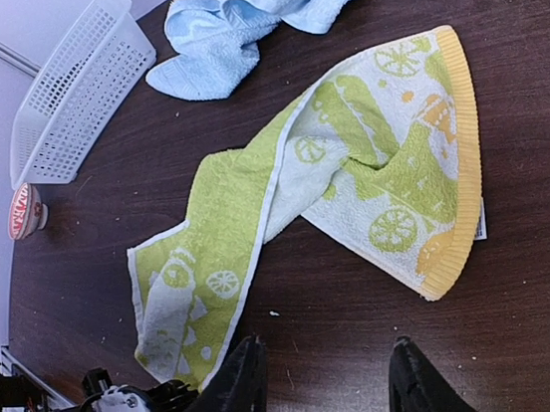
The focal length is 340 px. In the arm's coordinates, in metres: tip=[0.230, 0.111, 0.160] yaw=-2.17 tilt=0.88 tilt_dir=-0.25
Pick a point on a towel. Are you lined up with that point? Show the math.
Towel: at (370, 156)
Where the gripper would land, going straight down: (408, 321)
Gap right in the picture ≈ -0.015 m
Gap up in the picture ≈ 0.122 m
Picture right, in the arm's axes = (cos(yaw), sin(yaw)) = (cos(-2.17), sin(-2.17)) = (-0.564, -0.826)
Picture up, in the arm's axes = (-sin(yaw), cos(yaw)) = (0.826, -0.564)
Move = gap right * picture right + gap up * picture up = -0.015 * (-0.564, -0.826) + 0.122 * (0.826, -0.564) = (0.109, -0.056) m
Goal = tip + move = (0.230, 0.111) + (0.109, -0.056) = (0.339, 0.055) m
Distance to move = sqrt(0.109^2 + (-0.056)^2) = 0.123 m
Lined up (within 0.02 m)? 0.123 >= 0.02, so no
